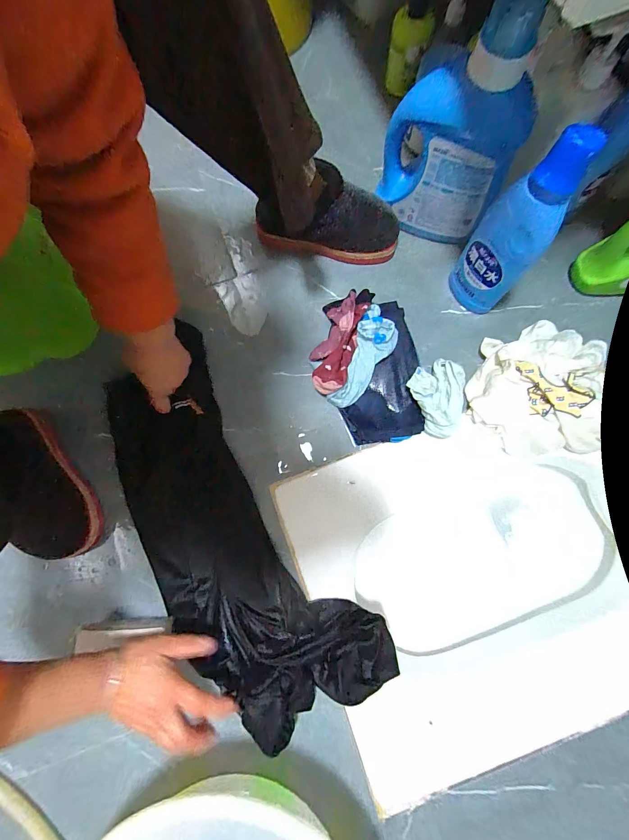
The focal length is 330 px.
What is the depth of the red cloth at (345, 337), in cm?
51.4
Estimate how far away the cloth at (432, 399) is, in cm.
49.4
